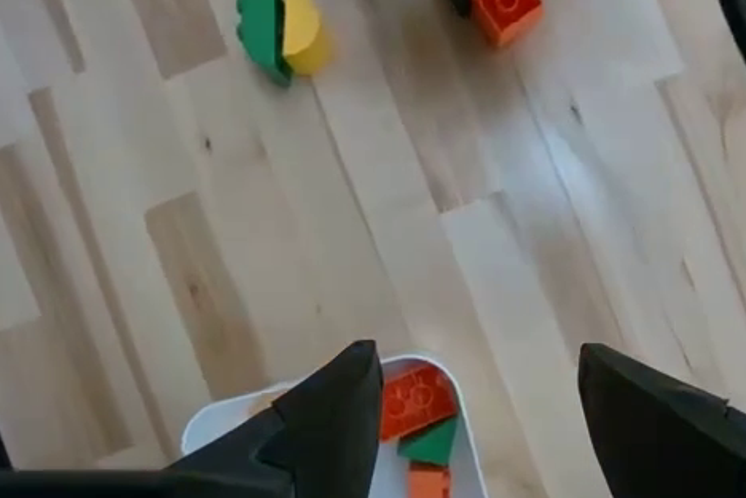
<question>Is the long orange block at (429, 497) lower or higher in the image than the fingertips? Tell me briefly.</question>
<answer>In the image, the long orange block at (429, 497) appears lower than the fingertips.</answer>
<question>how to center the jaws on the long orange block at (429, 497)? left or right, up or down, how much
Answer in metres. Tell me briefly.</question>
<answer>Roughly 0.016 metres left and 0.165 metres down.</answer>
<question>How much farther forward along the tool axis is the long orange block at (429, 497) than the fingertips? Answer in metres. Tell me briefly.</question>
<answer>Looks like 0.135 metres.</answer>
